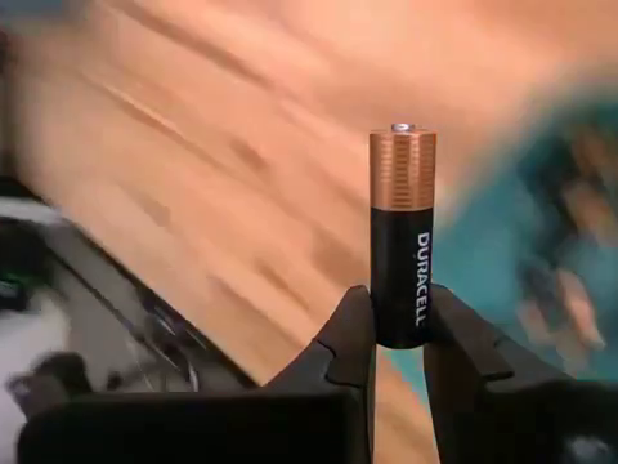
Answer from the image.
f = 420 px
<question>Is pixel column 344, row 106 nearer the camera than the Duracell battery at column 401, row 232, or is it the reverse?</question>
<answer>the Duracell battery at column 401, row 232</answer>
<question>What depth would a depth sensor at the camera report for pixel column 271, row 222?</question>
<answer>roughly 42.2 centimetres</answer>
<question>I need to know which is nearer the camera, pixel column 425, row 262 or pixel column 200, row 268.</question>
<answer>pixel column 425, row 262</answer>
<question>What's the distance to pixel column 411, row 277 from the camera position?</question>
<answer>roughly 8.9 centimetres</answer>
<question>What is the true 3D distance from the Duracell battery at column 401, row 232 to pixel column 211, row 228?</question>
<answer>roughly 41.5 centimetres</answer>
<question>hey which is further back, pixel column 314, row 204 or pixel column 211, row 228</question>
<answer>pixel column 211, row 228</answer>
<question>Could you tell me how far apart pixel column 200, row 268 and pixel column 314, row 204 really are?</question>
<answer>roughly 19.9 centimetres</answer>
